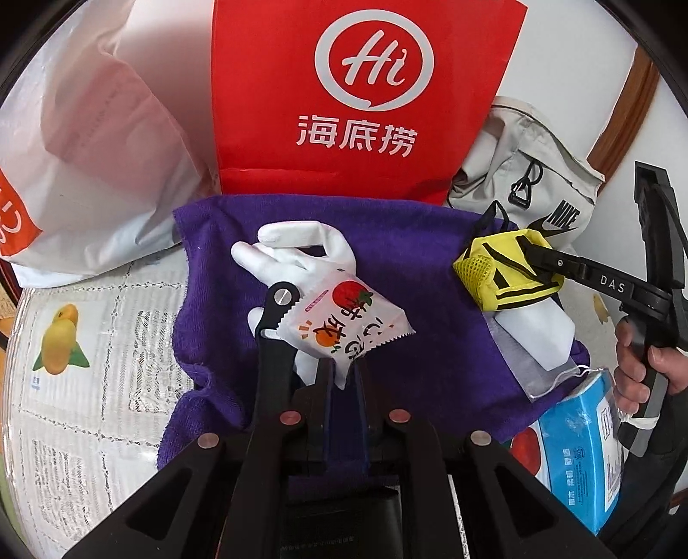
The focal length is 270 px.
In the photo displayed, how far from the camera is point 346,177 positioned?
0.689 ft

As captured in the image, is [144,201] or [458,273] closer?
[144,201]

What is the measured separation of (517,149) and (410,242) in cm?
18.2

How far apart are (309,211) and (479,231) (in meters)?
0.18

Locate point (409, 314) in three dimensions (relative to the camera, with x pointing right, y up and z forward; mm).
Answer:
(55, -12, 203)

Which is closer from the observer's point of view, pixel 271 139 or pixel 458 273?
pixel 271 139

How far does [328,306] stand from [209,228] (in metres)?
0.11

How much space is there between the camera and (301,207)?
8.00 inches

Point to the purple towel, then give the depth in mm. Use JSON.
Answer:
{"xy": [413, 275], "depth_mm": 225}

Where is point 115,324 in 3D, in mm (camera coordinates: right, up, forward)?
(-173, -20, 149)

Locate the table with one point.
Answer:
(69, 409)

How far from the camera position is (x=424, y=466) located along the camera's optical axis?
0.174ft

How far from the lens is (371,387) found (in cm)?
9.1

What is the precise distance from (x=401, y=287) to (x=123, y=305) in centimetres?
23.1

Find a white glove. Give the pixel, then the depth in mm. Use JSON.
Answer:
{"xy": [297, 254], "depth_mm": 163}

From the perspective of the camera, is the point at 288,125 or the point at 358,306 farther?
the point at 288,125

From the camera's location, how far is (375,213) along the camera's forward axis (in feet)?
0.73

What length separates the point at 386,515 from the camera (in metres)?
0.08

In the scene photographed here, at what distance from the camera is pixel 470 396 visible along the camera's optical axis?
0.17 m

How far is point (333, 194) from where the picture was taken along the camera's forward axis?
0.22 meters
